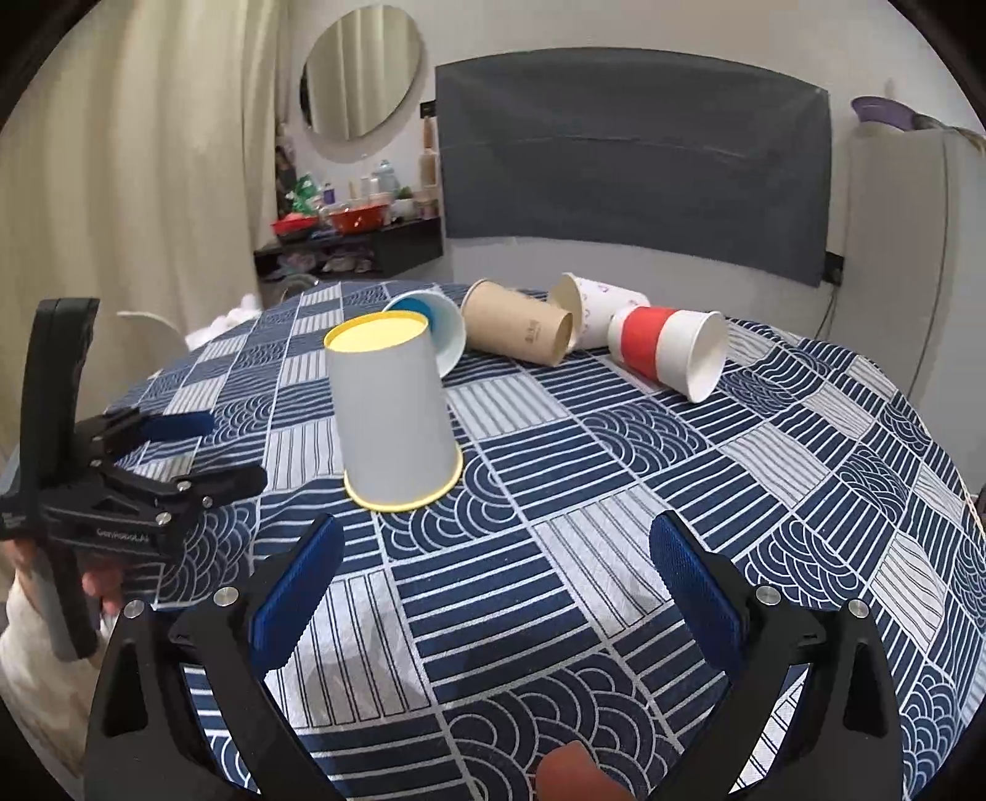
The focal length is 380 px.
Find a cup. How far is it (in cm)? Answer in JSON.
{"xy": [505, 321], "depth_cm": 31.3}
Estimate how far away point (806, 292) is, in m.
0.743
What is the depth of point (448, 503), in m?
0.203
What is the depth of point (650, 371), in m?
0.290
